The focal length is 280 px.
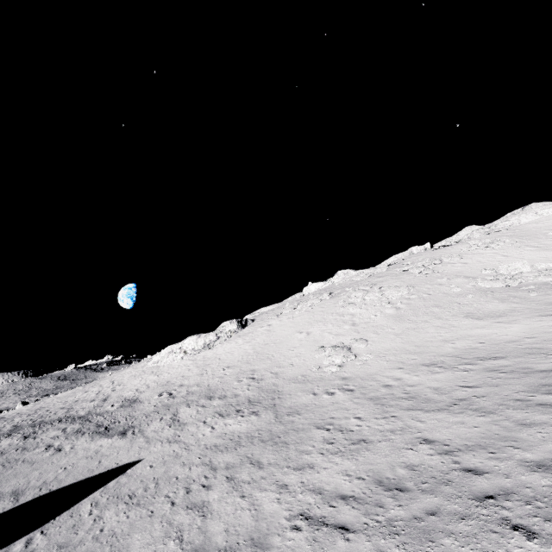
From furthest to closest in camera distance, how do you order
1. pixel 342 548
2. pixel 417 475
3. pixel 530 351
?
pixel 530 351 → pixel 417 475 → pixel 342 548

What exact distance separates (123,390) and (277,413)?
2246 cm

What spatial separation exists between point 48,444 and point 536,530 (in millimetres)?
24920

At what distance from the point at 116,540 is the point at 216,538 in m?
3.64

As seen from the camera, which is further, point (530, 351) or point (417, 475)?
point (530, 351)

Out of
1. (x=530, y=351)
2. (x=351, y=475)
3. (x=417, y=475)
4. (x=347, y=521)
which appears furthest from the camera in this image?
(x=530, y=351)

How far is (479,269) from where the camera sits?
3145 cm

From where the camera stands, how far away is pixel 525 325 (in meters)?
17.8

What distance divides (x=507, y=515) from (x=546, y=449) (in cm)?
298

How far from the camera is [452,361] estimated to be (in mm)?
16188

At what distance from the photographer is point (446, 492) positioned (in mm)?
7527

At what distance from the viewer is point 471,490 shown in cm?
734

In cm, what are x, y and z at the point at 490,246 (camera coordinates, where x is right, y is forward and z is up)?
(2985, 3844, 414)

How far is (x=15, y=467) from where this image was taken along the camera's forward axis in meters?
15.6

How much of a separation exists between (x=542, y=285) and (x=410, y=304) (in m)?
10.3

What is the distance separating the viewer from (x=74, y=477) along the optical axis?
13.7 meters

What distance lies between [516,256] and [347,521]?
38.0 meters

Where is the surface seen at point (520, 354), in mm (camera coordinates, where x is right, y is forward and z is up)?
(12805, 14453, -4133)

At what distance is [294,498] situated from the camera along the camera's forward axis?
8.95 m

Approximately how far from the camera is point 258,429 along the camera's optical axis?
14.7 m

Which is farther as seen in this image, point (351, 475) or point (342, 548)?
point (351, 475)

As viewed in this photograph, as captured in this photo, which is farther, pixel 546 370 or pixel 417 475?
pixel 546 370

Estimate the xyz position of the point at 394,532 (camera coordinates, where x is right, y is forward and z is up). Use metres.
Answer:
(2.91, 6.77, -6.30)
